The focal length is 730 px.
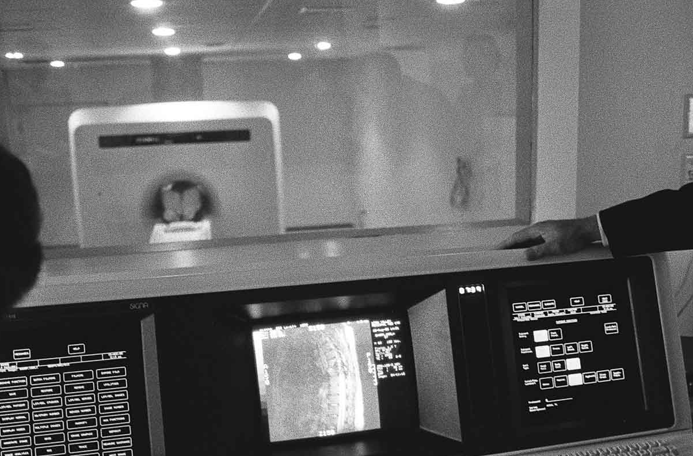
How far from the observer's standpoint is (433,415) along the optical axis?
1.32 meters

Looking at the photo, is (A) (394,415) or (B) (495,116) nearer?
(A) (394,415)

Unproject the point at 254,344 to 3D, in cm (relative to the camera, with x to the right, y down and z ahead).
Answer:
(-16, 20, 125)

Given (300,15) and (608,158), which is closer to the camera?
(608,158)

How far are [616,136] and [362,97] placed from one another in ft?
4.46

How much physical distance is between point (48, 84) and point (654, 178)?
181 cm

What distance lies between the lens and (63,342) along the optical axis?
118cm

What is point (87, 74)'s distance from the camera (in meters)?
2.37

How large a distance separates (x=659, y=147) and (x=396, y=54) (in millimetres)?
1163

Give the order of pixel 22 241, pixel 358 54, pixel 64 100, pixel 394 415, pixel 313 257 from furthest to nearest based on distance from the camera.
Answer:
pixel 358 54, pixel 64 100, pixel 313 257, pixel 394 415, pixel 22 241

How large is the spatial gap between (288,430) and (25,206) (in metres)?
0.72

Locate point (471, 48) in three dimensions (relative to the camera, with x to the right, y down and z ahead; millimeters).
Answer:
(411, -588, 2426)

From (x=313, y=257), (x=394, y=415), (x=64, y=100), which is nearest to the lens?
(x=394, y=415)

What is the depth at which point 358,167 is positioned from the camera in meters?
3.93

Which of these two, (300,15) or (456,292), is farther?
(300,15)

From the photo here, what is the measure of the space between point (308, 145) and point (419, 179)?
833 mm

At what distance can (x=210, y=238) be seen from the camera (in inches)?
82.5

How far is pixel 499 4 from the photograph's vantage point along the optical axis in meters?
2.28

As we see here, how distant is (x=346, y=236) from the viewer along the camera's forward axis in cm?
214

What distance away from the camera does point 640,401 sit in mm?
1385

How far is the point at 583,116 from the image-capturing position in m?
2.08

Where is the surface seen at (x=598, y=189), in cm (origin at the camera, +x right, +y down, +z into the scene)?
(73, -11, 210)

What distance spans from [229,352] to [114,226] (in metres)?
1.03
